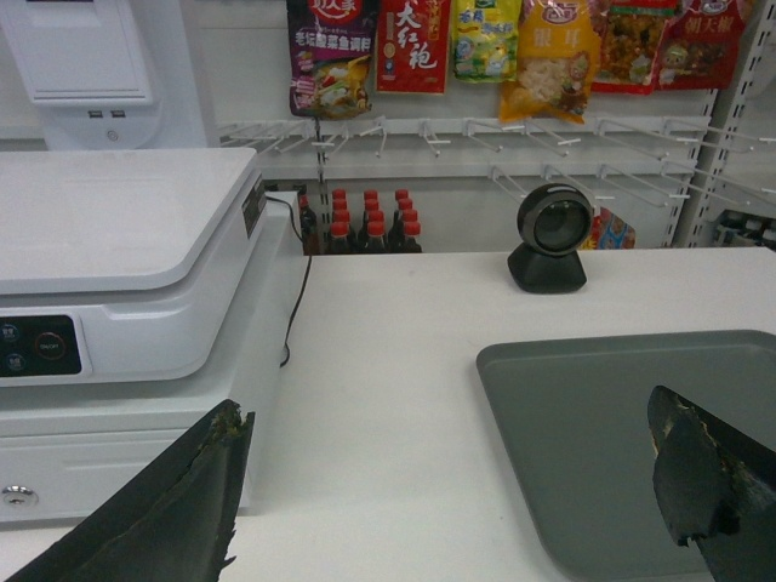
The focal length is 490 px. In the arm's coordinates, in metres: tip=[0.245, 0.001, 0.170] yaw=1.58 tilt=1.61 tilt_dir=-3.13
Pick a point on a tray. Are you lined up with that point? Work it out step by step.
Tray: at (555, 405)
Going straight down, the gripper lands: below the picture
Gap right in the picture ~ 0.135 m
Gap up in the picture ~ 0.271 m
Picture right, in the arm's axes = (cos(yaw), sin(yaw)) = (cos(1.58), sin(1.58)) = (-0.009, 1.000)
Picture up, in the arm's axes = (-sin(yaw), cos(yaw)) = (-1.000, -0.009)
Move = gap right * picture right + gap up * picture up = 0.135 * (-0.009, 1.000) + 0.271 * (-1.000, -0.009) = (-0.272, 0.133) m
Target = tip + move = (0.245, 0.001) + (-0.272, 0.133) = (-0.027, 0.134) m
Length of the move = sqrt((-0.272)**2 + 0.133**2) = 0.303 m
Lined up (within 0.02 m)? 0.303 >= 0.02, so no
